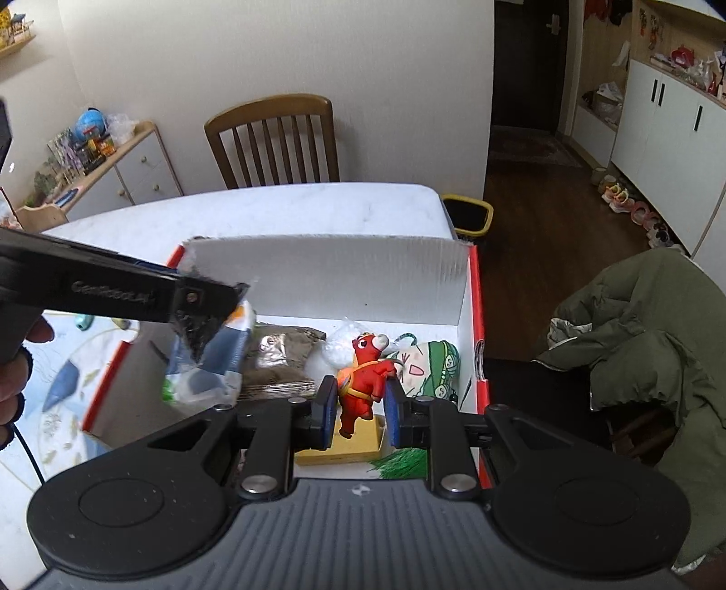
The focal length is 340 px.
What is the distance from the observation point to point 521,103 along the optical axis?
216.2 cm

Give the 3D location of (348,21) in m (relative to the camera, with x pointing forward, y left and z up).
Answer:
(0.789, 0.037, 0.881)

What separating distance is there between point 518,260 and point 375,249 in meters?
1.349

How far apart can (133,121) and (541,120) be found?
284.0 centimetres

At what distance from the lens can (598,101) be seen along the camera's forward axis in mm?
1667

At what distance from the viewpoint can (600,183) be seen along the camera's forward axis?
1.694 meters

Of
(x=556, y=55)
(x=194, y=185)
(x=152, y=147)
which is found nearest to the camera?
(x=152, y=147)

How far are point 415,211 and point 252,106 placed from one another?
0.810m

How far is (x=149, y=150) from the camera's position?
1.032m

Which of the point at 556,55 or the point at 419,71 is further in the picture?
the point at 556,55

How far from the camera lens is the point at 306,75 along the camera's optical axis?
3.081 feet

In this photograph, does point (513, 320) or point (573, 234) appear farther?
point (573, 234)

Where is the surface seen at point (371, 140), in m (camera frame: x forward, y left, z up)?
(1.127, -0.042, 0.584)

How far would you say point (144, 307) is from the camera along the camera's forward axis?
0.363ft

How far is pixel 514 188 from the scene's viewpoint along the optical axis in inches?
70.96

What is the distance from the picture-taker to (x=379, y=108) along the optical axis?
3.372 feet

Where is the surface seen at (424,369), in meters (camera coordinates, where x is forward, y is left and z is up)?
(0.261, -0.051, -0.052)

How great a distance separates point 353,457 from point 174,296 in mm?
184

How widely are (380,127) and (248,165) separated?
0.491 m

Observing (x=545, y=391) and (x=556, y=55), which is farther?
(x=556, y=55)

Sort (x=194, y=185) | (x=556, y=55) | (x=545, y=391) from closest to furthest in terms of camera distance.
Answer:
(x=545, y=391) < (x=194, y=185) < (x=556, y=55)

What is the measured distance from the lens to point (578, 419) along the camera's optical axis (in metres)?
0.515

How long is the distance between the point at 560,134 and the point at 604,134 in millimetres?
569
